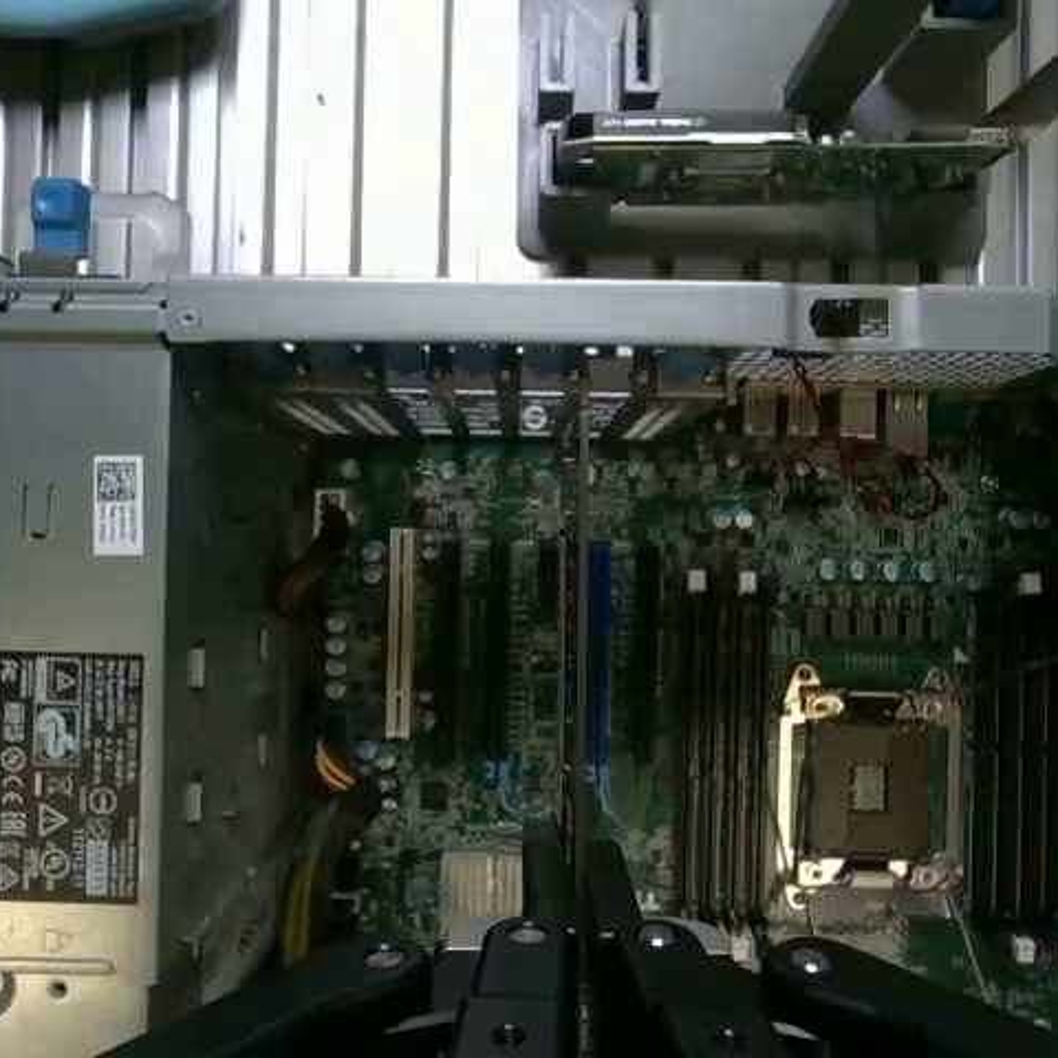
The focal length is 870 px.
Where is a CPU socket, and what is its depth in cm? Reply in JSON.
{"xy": [869, 759], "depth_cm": 36.4}
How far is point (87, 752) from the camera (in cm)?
22.1
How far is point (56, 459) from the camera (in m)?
0.222
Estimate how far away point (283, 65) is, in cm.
39.1
